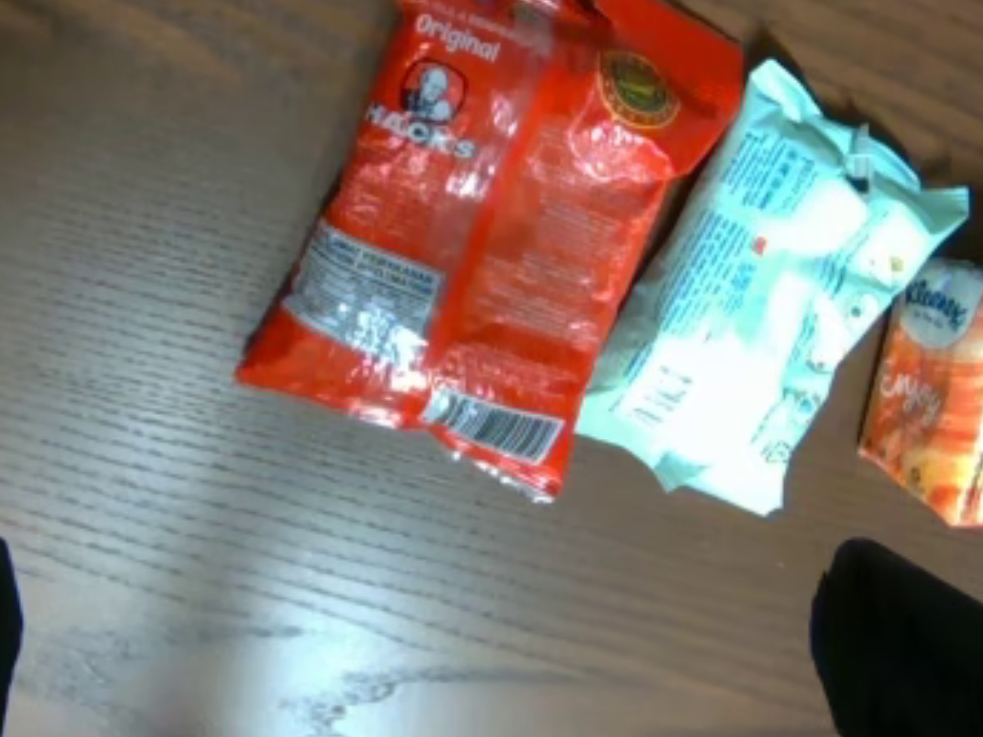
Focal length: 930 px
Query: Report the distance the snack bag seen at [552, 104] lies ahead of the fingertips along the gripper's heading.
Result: Roughly 181 mm.
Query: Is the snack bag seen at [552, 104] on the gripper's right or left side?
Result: Right.
